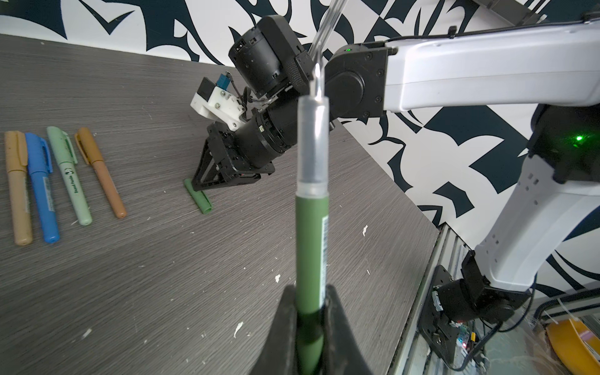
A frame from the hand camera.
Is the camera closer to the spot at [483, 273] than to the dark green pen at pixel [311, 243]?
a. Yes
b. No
b
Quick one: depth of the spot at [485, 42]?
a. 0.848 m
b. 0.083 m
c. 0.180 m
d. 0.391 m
c
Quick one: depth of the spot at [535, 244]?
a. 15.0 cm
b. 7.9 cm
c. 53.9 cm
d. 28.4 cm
d
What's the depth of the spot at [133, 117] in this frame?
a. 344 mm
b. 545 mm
a
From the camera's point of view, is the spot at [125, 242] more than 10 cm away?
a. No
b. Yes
b
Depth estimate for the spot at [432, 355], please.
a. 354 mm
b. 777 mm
a
